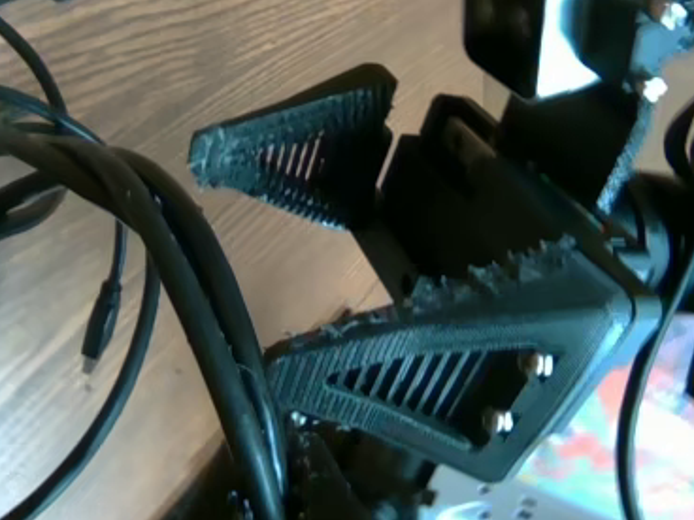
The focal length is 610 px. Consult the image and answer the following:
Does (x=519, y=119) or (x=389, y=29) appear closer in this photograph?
(x=519, y=119)

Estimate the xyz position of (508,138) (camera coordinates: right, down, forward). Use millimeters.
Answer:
(52, -40, 207)

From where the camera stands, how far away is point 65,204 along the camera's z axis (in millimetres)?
334

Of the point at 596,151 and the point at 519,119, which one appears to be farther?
the point at 519,119

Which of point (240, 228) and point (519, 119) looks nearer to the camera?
point (519, 119)

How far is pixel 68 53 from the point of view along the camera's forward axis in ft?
1.034

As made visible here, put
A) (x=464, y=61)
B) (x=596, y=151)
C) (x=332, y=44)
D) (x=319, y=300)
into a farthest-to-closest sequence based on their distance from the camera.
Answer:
1. (x=464, y=61)
2. (x=319, y=300)
3. (x=332, y=44)
4. (x=596, y=151)

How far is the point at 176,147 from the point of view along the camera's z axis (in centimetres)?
40.0

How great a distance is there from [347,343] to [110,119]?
27.4cm

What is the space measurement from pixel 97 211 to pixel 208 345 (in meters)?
0.315

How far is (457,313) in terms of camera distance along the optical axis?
140 mm

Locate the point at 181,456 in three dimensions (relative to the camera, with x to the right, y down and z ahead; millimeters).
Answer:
(-131, 155, 476)

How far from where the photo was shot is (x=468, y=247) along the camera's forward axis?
20.5cm

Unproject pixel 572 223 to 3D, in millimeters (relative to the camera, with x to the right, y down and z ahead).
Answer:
(59, -10, 170)

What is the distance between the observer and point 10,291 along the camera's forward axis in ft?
1.038

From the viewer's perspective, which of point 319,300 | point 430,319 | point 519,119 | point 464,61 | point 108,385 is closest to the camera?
point 430,319

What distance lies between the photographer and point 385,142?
0.787 ft

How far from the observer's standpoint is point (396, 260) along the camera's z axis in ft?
0.752

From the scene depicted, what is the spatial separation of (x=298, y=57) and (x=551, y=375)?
1.327ft

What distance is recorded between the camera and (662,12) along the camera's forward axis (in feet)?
0.492

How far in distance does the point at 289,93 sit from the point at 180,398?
0.257m

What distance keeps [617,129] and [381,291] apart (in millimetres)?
565

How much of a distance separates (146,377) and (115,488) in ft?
0.266
